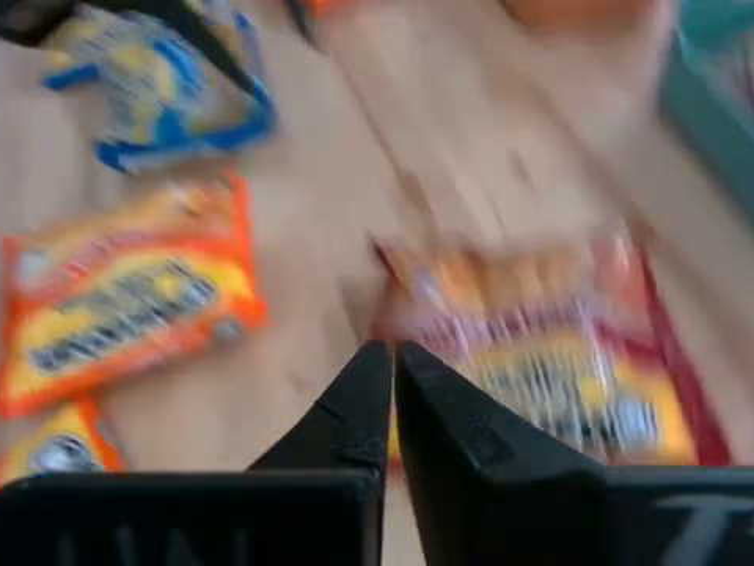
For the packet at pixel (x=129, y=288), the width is 12.5 cm.
